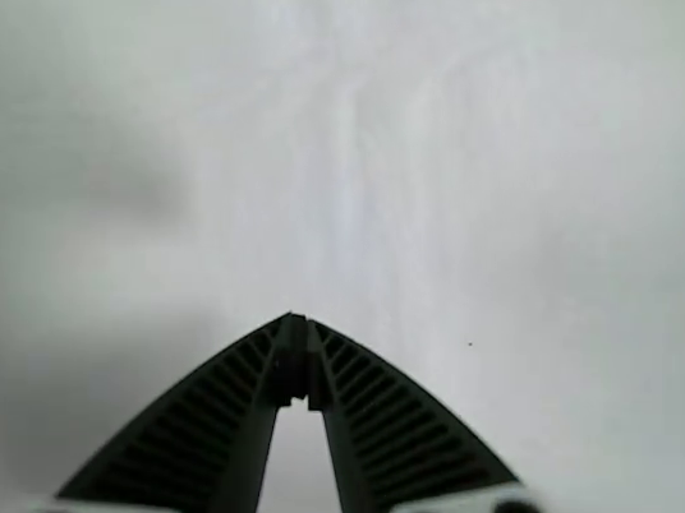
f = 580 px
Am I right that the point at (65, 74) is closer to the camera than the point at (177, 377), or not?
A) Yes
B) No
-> A
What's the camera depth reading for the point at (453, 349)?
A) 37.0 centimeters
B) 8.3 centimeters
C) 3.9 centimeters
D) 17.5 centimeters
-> D
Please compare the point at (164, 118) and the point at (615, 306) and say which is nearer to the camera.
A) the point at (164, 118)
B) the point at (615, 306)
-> A
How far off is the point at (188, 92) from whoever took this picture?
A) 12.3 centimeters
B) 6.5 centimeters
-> A
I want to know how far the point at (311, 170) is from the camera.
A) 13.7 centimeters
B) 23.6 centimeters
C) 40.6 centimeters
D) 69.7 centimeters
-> A
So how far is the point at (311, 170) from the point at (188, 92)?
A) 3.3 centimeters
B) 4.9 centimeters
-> A
